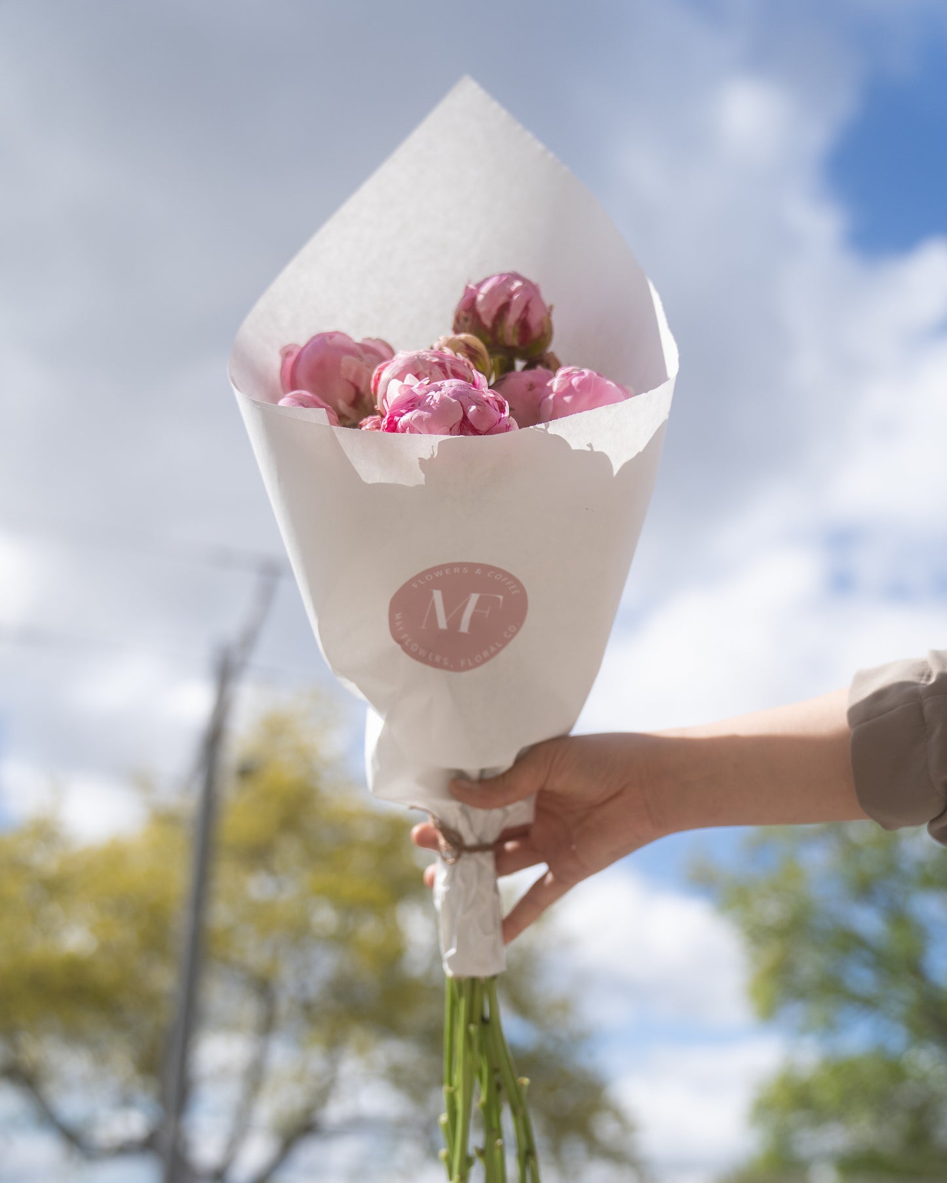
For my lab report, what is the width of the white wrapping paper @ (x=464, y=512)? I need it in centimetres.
23.0 cm.
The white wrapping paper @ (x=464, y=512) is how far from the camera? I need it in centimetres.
84.9 cm.
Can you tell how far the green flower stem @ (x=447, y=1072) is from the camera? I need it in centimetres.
94.1 cm.
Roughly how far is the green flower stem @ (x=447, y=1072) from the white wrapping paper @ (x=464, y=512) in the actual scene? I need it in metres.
0.354 m.
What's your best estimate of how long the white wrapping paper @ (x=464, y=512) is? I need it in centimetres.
53.6 cm.
